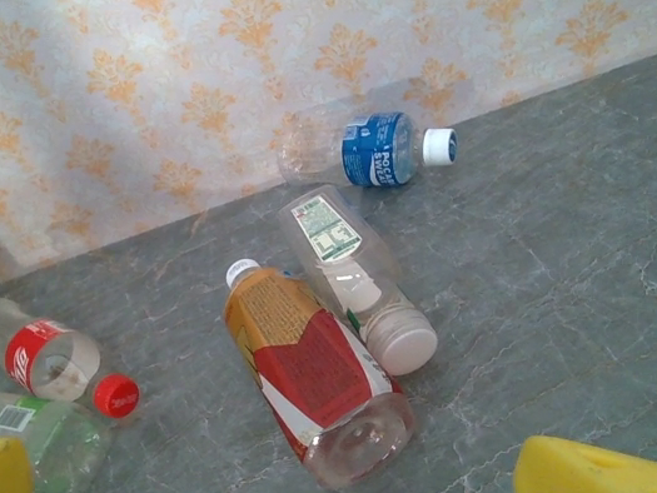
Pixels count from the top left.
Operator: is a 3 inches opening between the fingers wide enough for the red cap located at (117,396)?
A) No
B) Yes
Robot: B)
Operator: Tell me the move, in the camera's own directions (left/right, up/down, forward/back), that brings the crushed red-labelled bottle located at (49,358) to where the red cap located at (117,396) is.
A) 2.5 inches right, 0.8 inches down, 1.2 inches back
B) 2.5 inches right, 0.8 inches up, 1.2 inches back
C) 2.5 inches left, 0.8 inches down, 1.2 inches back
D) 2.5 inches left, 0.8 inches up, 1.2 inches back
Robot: A)
